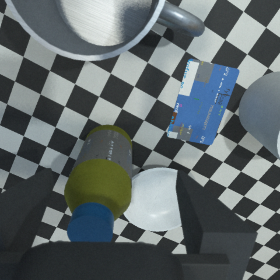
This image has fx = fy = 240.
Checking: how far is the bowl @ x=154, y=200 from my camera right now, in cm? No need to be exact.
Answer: 30 cm
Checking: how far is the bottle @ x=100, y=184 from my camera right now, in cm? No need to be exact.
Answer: 17 cm
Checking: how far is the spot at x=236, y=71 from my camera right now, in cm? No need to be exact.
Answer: 24 cm
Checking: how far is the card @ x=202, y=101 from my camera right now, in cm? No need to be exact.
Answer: 26 cm
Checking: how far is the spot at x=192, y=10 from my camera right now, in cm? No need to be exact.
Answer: 22 cm
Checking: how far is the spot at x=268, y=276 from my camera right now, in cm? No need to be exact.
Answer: 37 cm
